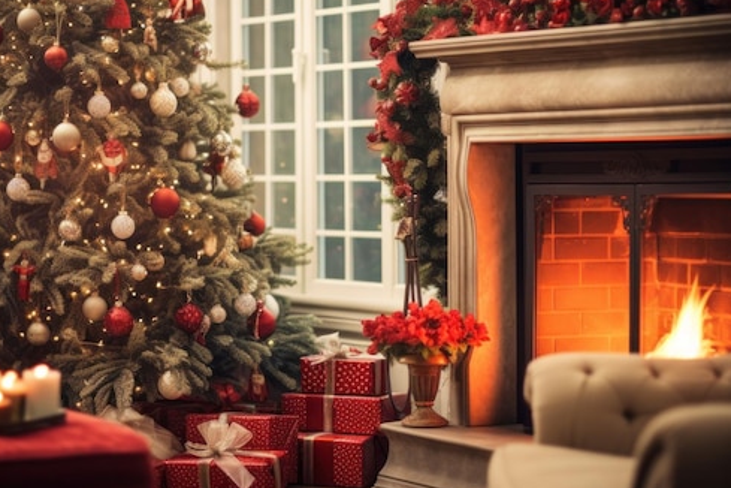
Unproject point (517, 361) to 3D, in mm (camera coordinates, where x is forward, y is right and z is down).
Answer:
(5303, 540, 416)

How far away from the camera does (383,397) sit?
5.76 metres

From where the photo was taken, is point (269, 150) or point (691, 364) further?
point (269, 150)

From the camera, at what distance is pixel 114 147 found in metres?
5.62

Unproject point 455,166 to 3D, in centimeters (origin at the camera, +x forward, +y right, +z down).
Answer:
(521, 31, -27)

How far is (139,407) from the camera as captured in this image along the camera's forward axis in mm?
5809

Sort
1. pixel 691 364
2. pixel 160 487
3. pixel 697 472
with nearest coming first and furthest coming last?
pixel 697 472 < pixel 691 364 < pixel 160 487

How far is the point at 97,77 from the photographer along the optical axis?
5.66m

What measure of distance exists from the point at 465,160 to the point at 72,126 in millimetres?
1521

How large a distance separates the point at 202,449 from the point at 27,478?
2163 mm

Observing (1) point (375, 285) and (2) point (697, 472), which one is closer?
(2) point (697, 472)

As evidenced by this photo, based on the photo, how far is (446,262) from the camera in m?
5.47

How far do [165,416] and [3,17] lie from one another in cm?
169

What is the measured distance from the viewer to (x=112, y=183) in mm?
5712

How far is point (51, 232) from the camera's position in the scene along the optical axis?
5.72 metres

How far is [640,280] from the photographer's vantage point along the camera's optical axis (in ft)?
16.1

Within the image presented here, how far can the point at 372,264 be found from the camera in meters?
6.54

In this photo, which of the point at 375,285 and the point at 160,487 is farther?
the point at 375,285

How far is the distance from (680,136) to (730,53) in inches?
11.9

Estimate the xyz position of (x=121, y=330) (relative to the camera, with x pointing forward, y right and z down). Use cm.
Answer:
(559, -91, 32)

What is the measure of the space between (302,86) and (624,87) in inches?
93.3

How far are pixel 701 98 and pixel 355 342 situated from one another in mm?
2413

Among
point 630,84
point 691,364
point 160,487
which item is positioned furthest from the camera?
point 160,487
